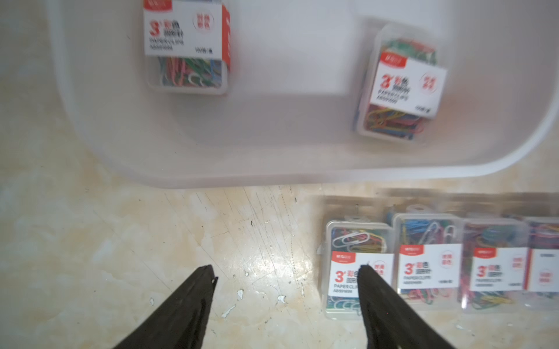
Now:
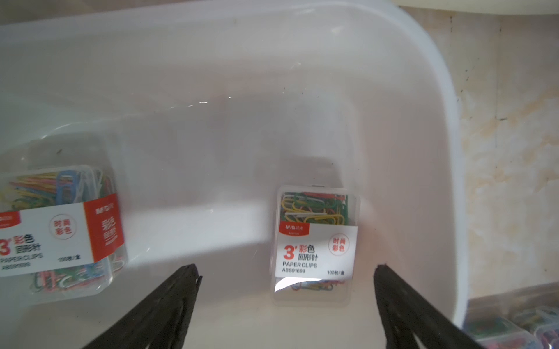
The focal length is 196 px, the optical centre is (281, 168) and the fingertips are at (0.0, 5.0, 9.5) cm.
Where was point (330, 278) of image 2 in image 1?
[417, 113]
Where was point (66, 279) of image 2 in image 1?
[193, 75]
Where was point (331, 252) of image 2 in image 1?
[421, 89]
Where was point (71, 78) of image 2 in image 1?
out of view
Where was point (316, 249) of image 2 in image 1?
[408, 83]
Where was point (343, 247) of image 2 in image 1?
[431, 86]
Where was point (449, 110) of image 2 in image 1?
out of view
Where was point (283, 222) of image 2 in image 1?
[385, 52]
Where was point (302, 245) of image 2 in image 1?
[398, 76]
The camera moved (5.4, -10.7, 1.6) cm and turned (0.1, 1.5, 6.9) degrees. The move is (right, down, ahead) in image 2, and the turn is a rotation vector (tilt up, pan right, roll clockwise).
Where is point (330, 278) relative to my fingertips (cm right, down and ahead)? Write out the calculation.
In image 1: (417, 113)
Lens distortion: small
Without the rotation = (417, 113) rotated by (-0.1, -1.5, -6.9) degrees = (402, 99)
Disparity in y = 99 - 278 = -179 px
Pixels from centre = 99 - 168 = -69 px
Depth = (focal length * move down - pixels from centre * move ahead) / disparity = (196 * (-10.7) - (-69) * 1.6) / (-179) = (-2097.2 - (-110.4)) / (-179) = -1986.8 / (-179) = 11.1 cm
Right of the camera ~ 2.8 cm
Down from the camera ~ 5.9 cm
Offset = (right, down, depth) - fingertips = (2.8, 5.9, 11.1) - (0.0, 5.0, 9.5) = (2.8, 0.9, 1.6) cm
Between the fingers? maybe
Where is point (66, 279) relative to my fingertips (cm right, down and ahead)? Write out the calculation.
In image 1: (193, 75)
Lens distortion: small
Without the rotation = (193, 75) rotated by (-0.1, -1.5, -6.9) degrees = (176, 86)
Disparity in y = 86 - 279 = -193 px
Pixels from centre = 86 - 168 = -82 px
Depth = (focal length * move down - pixels from centre * move ahead) / disparity = (196 * (-10.7) - (-82) * 1.6) / (-193) = (-2097.2 - (-131.2)) / (-193) = -1966 / (-193) = 10.2 cm
Right of the camera ~ -11.3 cm
Down from the camera ~ 5.4 cm
Offset = (right, down, depth) - fingertips = (-11.3, 5.4, 10.2) - (0.0, 5.0, 9.5) = (-11.3, 0.4, 0.7) cm
Between the fingers? no
